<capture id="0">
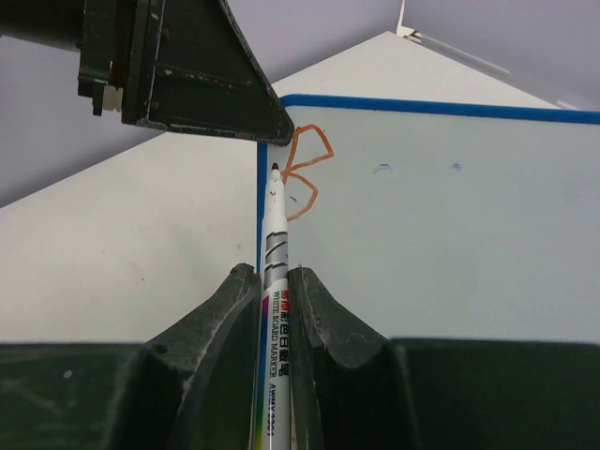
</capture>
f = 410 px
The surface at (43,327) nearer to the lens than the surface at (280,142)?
no
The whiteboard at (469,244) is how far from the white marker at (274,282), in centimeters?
13.4
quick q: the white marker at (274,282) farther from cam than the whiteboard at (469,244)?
no
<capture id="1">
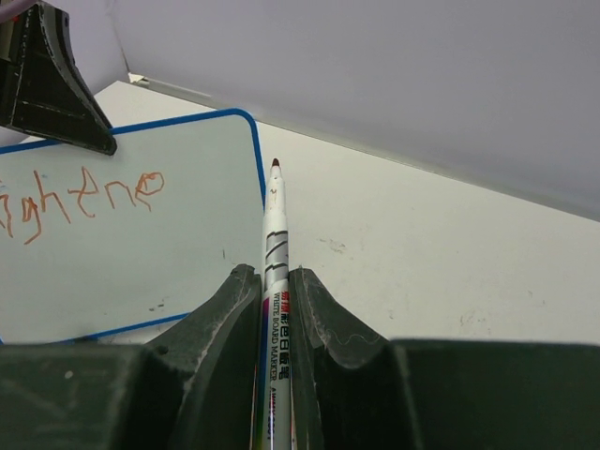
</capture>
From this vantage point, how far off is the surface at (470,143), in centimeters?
63.1
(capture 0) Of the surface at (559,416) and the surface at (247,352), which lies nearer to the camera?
surface at (559,416)
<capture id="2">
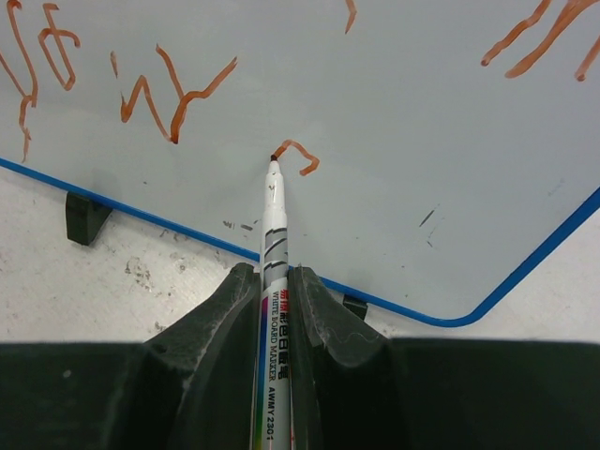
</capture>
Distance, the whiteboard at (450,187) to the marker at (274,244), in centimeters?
7.8
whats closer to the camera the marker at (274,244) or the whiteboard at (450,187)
marker
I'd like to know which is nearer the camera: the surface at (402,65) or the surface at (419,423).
surface at (419,423)
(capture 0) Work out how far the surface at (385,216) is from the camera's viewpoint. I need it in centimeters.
22.9
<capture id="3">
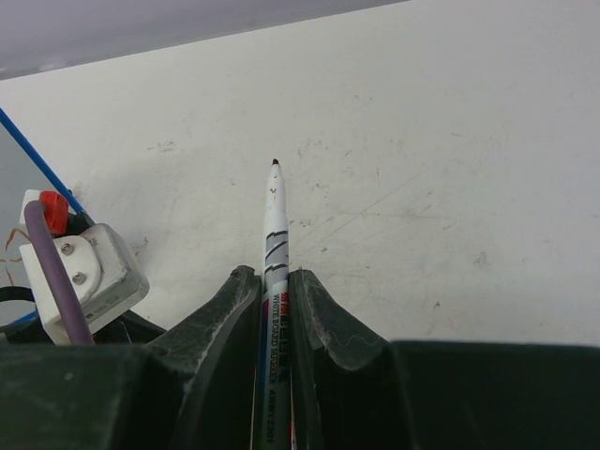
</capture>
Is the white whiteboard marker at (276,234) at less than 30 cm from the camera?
yes
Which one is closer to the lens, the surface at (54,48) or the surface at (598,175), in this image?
surface at (598,175)
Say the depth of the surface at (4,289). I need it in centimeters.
35.7
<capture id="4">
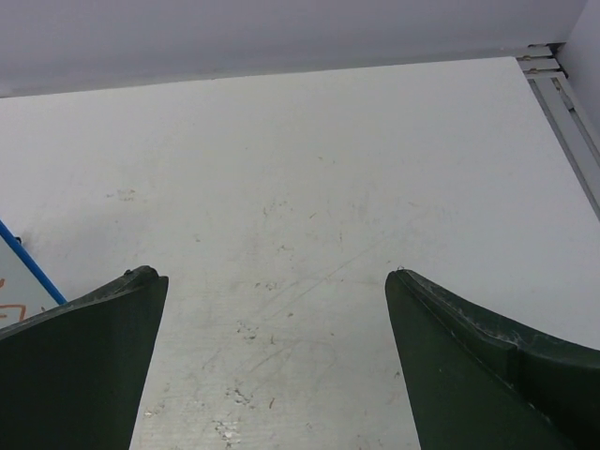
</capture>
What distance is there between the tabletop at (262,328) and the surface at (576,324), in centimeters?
27.6
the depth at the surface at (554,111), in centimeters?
51.9
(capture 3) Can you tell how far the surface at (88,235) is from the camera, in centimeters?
19.4
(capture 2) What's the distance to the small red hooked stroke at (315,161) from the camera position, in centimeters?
17.2
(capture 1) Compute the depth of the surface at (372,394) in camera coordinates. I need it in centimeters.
3.7
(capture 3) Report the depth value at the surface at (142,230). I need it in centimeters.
43.0
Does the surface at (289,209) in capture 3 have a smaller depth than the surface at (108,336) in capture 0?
no
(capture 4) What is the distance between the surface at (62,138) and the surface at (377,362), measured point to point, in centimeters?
49.7
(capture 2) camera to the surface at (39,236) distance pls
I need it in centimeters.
22.7
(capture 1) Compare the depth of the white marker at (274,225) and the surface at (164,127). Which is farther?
surface at (164,127)
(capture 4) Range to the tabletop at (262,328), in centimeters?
37.7
